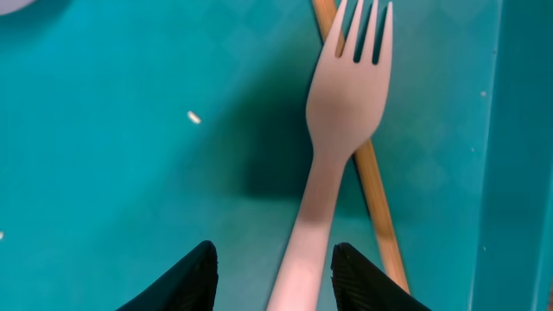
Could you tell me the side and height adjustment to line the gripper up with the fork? 2.8 cm right / 4.9 cm up
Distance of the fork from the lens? 10.6 cm
